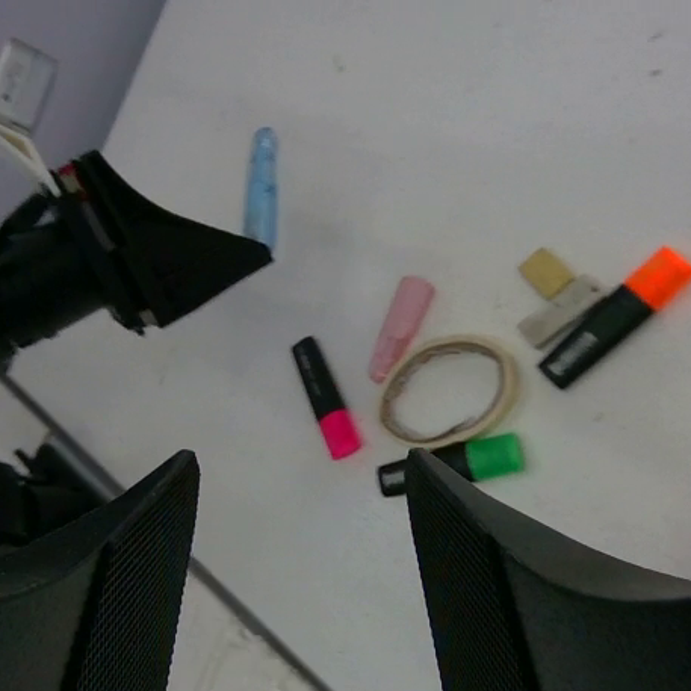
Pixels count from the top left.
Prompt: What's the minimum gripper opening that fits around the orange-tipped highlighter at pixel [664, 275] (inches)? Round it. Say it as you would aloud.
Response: One inch

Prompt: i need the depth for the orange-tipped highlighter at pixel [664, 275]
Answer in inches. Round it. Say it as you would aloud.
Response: Fourteen inches

